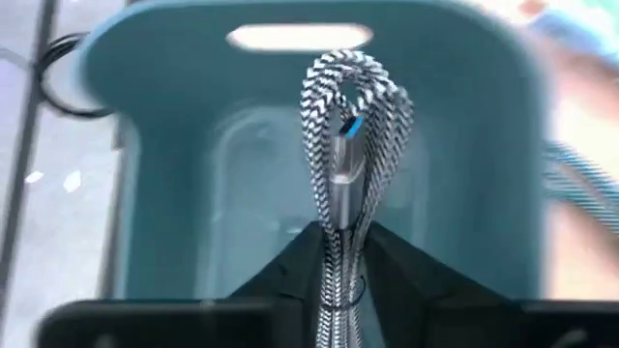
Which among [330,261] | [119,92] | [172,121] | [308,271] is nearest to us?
[308,271]

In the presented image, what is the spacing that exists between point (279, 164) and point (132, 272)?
7.9 cm

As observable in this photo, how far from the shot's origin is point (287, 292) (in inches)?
2.38

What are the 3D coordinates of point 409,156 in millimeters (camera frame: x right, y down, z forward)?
(48, -10, 154)

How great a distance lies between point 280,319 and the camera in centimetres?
3.8

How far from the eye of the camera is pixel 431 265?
0.237 ft

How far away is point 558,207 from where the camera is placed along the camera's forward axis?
147mm

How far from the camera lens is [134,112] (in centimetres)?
12.7

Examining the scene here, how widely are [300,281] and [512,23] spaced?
0.168m

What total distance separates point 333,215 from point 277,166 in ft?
0.242

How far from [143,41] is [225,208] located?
0.086 meters

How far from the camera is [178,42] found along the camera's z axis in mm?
119

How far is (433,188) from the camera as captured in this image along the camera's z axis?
0.150m

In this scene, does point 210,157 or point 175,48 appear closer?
point 175,48

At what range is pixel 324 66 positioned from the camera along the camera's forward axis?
8.3cm

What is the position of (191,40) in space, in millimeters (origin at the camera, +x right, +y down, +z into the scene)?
(-46, -53, 120)
